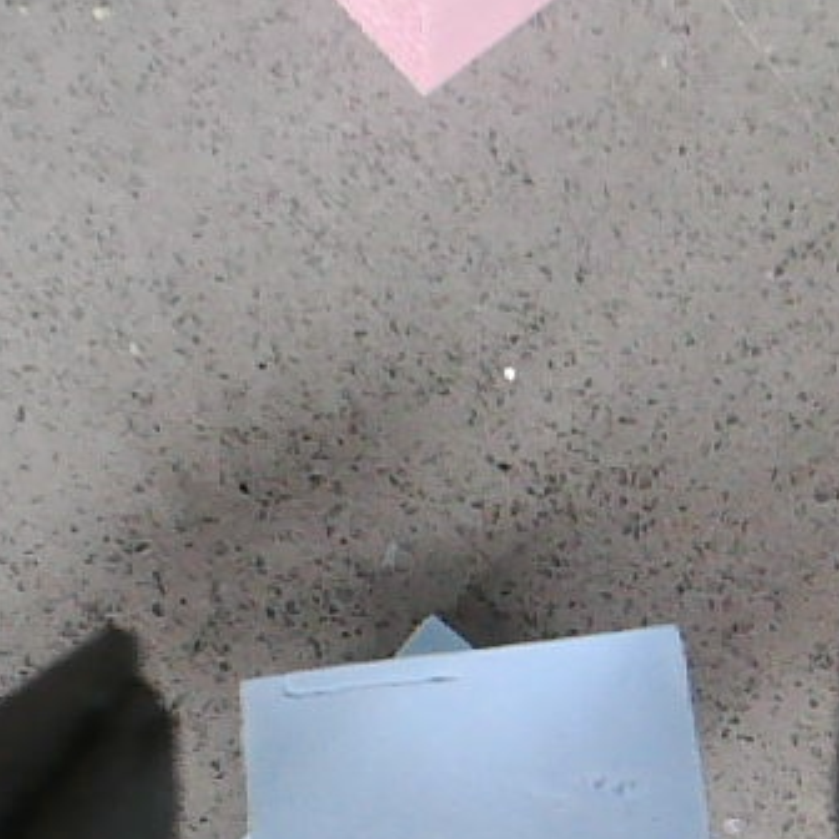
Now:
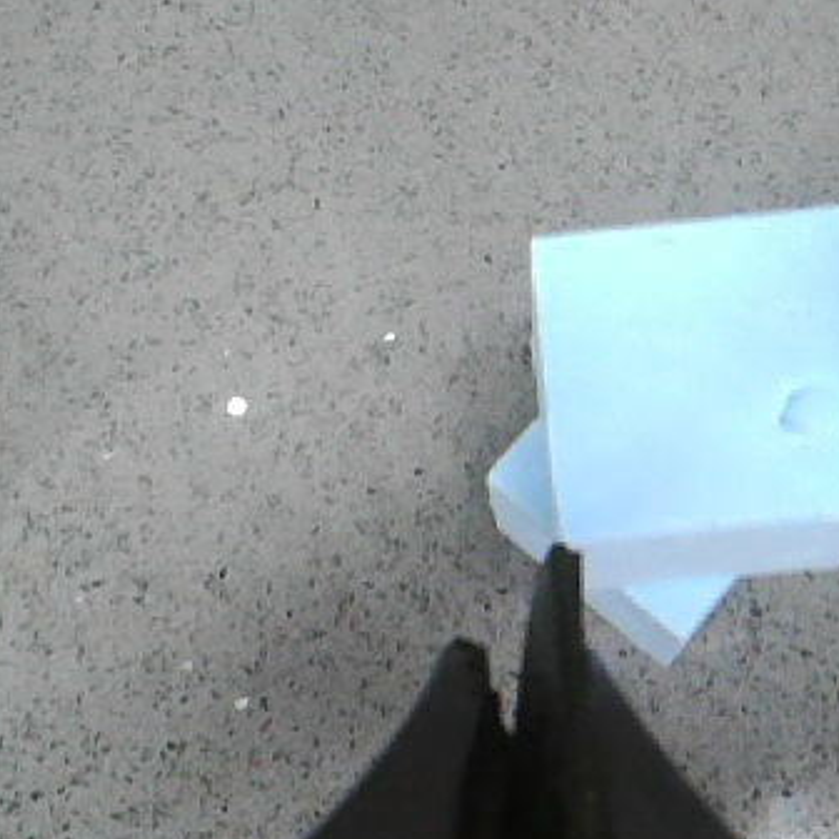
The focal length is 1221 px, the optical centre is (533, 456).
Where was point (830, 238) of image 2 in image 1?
[652, 668]
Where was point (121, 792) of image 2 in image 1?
out of view
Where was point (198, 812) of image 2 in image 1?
out of view
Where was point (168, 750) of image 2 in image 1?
out of view
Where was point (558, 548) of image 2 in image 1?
moved
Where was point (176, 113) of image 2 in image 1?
out of view
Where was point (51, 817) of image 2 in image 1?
out of view
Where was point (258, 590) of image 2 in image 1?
out of view
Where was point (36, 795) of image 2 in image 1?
out of view
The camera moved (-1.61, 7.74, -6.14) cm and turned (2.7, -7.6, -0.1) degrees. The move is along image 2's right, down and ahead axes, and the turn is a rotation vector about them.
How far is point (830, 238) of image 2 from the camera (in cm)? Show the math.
Match in image 1: (652, 668)
Lens distortion: small
Without the rotation = (652, 668) rotated by (-2.7, 7.6, 0.1) degrees = (820, 734)
Parallax in y = 734 − 238 = 496 px
Pixels from centre = 734 − 456 = 278 px
Depth = (focal length × move down − pixels from centre × move ahead) ÷ parallax = (1221 × 7.74 − 278 × (-6.14)) ÷ 496 = (9450.54 − (-1706.92)) ÷ 496 = 11157.46 ÷ 496 = 22.5 cm
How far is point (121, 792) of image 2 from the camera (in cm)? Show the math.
Match in image 1: out of view, so can't triangulate
Depth by eye ≈ 31.5 cm
